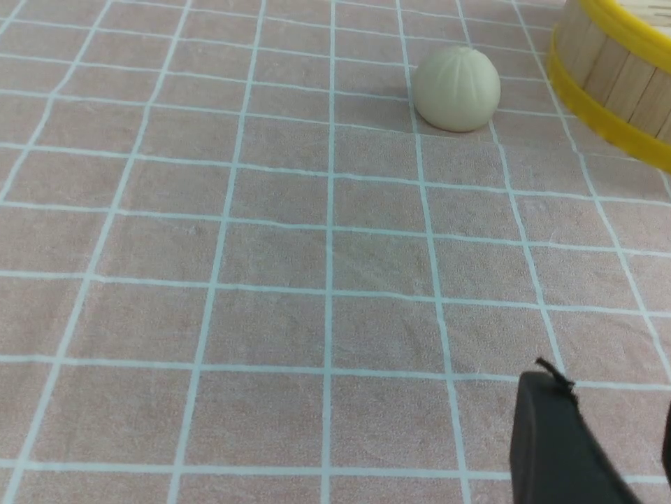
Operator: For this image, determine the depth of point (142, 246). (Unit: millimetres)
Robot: It's about 280 millimetres away.
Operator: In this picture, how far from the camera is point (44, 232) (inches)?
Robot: About 11.0 inches.
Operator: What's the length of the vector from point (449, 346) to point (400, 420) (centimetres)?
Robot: Roughly 4.2 centimetres in a straight line.
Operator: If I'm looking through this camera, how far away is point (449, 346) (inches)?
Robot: 10.2 inches.
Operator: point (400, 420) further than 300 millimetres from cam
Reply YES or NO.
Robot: NO
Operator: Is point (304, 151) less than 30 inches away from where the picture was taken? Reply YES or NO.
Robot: YES
